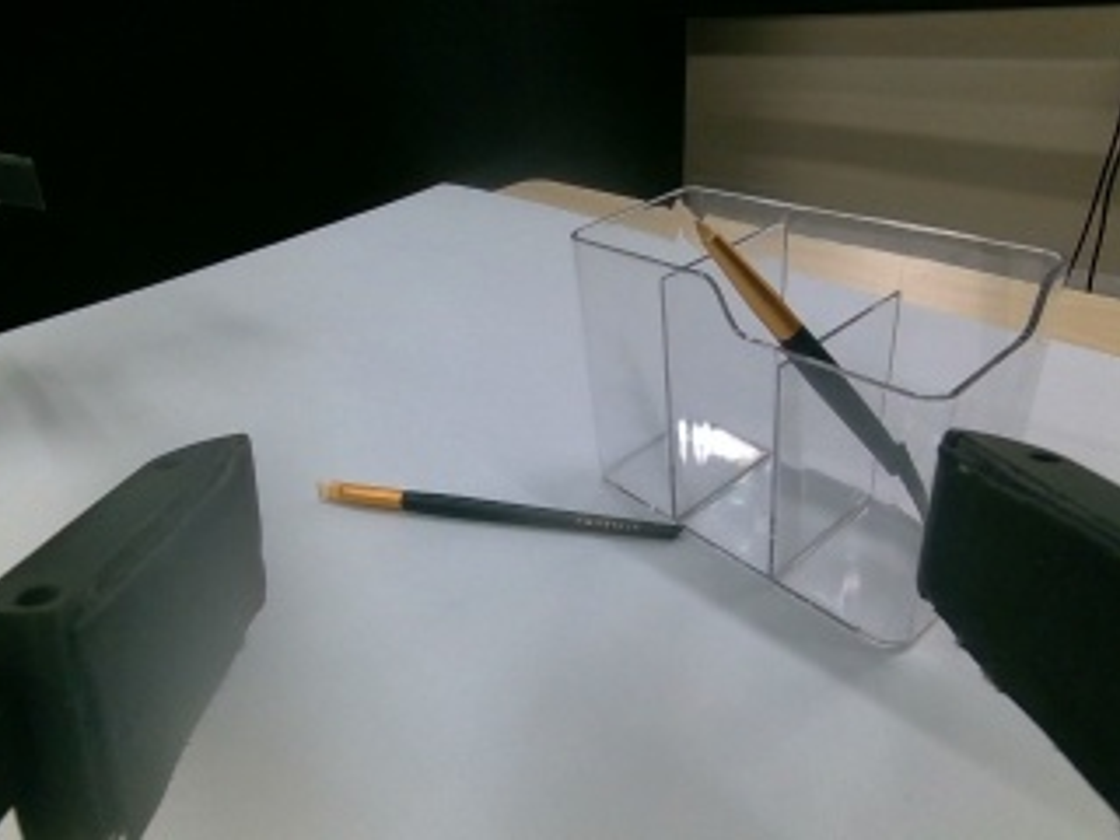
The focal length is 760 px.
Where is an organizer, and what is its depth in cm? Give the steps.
Pixel: (729, 446)
Edges: (741, 562), (829, 212)
Apparent size = sqrt((829 - 741)**2 + (562 - 212)**2) = 361 px
Real size ~ 11.4 cm
Distance = focal length * real size / apparent size = 760 * 11.4 / 361 = 24.0 cm
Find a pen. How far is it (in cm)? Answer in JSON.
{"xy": [775, 313], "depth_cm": 18.9}
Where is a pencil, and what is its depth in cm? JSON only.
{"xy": [341, 491], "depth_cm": 30.8}
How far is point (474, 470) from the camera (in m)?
0.317
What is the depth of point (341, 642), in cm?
24.7
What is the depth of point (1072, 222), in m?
1.253
